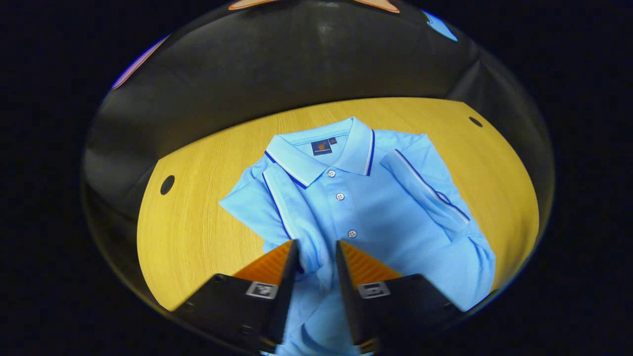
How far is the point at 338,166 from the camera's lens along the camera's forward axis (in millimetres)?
191

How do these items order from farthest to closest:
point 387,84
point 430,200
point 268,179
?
point 387,84 → point 268,179 → point 430,200

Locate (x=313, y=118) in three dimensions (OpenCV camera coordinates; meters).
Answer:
(-0.005, -0.135, 0.277)

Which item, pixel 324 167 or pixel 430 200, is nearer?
pixel 430 200

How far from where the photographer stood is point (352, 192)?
0.560 feet

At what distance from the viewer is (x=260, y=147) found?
247 millimetres

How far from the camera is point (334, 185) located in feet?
0.580

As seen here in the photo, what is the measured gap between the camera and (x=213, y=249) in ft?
0.490

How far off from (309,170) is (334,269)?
12.7cm

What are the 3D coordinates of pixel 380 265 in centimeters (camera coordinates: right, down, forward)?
(4.6, 6.9, 9.2)

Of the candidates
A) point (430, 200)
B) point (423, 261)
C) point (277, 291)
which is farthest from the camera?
point (430, 200)

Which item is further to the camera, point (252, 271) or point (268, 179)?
point (268, 179)

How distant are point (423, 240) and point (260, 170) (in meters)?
0.216

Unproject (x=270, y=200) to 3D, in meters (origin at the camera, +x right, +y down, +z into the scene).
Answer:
(-0.050, 0.024, 0.168)

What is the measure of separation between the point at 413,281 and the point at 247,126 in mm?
367

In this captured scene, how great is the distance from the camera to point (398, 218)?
0.479ft

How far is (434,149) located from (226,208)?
305 mm

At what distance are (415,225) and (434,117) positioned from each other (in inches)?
11.26

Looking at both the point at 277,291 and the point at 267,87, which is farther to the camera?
the point at 267,87

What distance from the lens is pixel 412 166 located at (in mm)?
162

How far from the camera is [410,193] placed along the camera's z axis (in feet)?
0.515

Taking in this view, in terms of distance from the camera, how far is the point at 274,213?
0.156m

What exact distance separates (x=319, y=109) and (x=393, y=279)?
329mm
